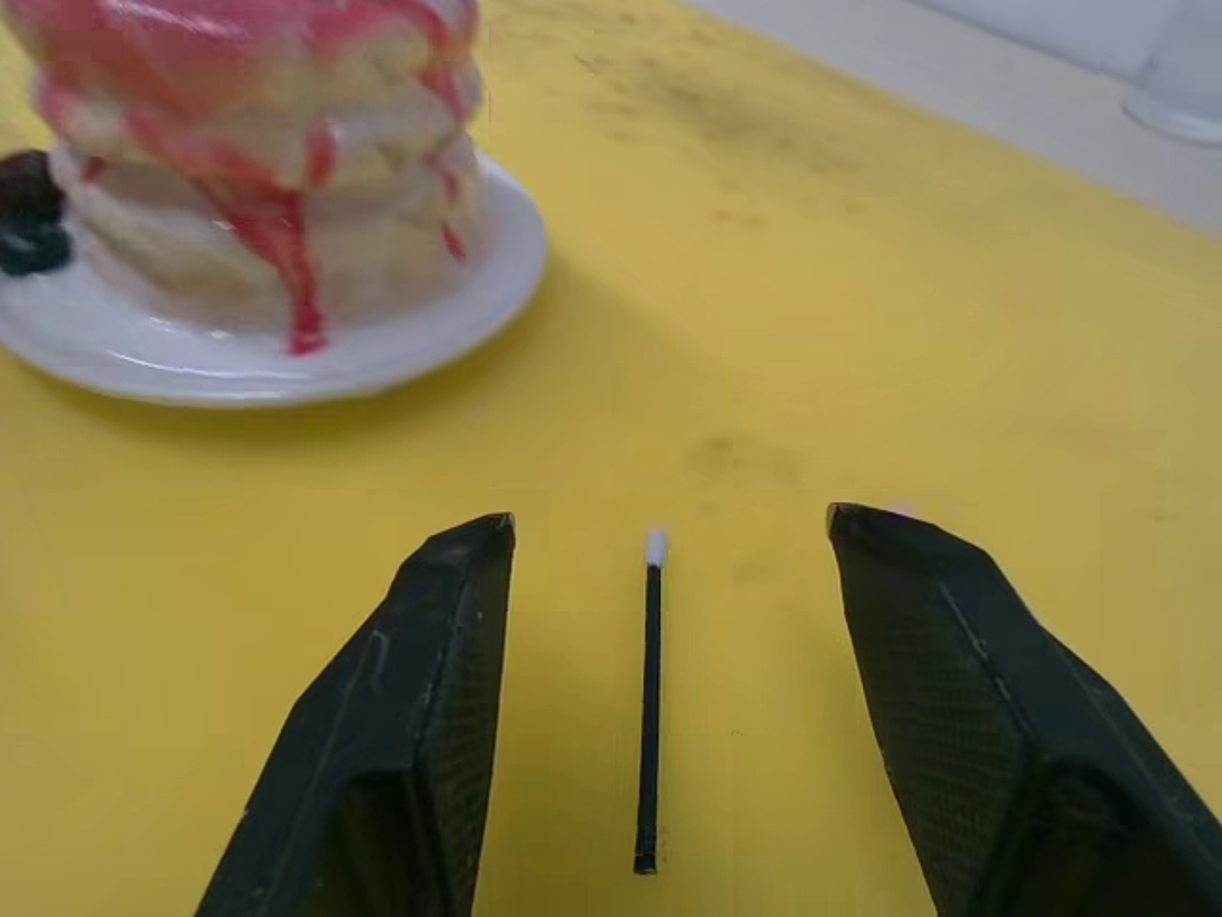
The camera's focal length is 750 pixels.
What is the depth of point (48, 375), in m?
0.15
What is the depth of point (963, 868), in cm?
7.0
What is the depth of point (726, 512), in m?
0.14
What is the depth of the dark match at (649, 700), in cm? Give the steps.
True span ~ 5.6 cm
Opposite edges: (645, 874), (654, 532)
Apparent span = sqrt((654 - 645)**2 + (874 - 532)**2) = 342 px
Distance = focal length * true span / apparent span = 750 * 5.6 / 342 = 12.3 cm
